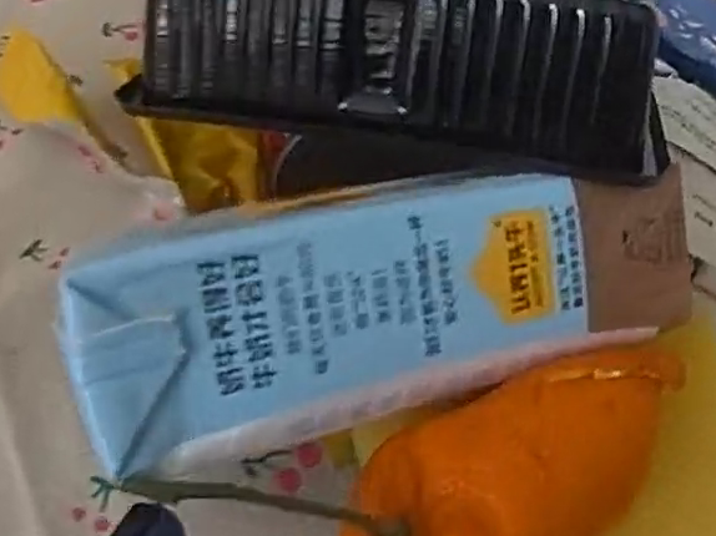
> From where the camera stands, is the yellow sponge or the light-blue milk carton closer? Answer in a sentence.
Out of the yellow sponge and the light-blue milk carton, closest to the camera is the light-blue milk carton.
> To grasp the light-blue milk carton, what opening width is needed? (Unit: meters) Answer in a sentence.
To grasp the light-blue milk carton, the gripper must open about 0.03 m.
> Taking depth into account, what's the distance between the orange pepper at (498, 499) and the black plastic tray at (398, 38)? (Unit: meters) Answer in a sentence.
The distance from the orange pepper to the black plastic tray is 0.08 m.
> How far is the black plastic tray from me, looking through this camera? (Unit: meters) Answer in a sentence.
The camera is separated from the black plastic tray by 0.13 m.
